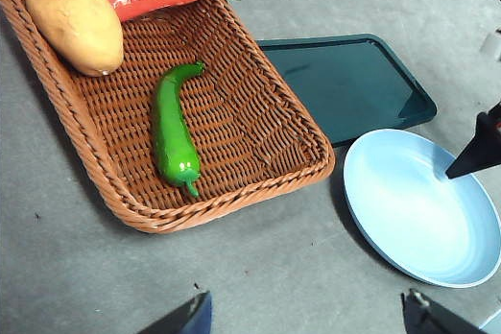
The brown wicker basket at (262, 148) and the glossy pepper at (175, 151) differ in distance from the gripper's fingertips, and the closer object is the glossy pepper.
With respect to the brown wicker basket at (262, 148), the potato is positioned to the left in the frame.
The vertical direction in the image that takes the gripper away from the potato is down.
